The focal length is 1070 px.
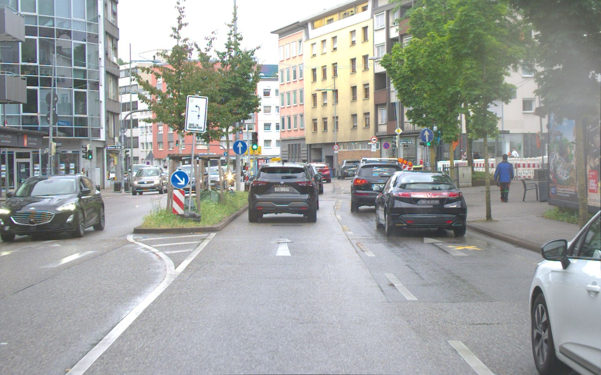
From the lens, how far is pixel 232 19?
1571 inches

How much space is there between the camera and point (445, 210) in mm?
22810

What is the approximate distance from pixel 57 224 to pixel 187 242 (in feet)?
15.0

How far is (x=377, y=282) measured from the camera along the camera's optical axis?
1403cm

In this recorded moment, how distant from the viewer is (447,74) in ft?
122

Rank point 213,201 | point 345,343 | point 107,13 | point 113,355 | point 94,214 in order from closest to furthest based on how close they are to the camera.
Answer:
point 113,355
point 345,343
point 94,214
point 213,201
point 107,13

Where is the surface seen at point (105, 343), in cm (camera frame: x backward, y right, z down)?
(-911, -164, 135)

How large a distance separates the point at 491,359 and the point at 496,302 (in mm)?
3456

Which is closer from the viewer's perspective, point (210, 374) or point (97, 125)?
point (210, 374)

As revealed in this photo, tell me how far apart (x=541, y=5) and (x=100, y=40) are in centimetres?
5360

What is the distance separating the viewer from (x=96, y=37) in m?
68.2

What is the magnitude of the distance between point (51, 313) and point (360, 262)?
22.9ft

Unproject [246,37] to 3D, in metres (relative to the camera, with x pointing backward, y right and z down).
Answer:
(-39.98, -1.94, -5.41)

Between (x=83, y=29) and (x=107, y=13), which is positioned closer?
(x=83, y=29)

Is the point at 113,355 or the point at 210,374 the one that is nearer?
the point at 210,374

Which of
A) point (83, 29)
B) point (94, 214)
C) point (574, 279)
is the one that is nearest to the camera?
point (574, 279)

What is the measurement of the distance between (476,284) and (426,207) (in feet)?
29.4

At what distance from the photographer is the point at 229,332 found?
9.77m

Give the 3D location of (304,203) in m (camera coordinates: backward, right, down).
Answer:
(-27.95, 0.15, 0.53)

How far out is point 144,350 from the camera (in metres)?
8.82

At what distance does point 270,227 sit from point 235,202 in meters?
7.68

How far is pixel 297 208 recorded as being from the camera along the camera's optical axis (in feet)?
91.7

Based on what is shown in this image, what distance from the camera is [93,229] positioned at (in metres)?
24.5
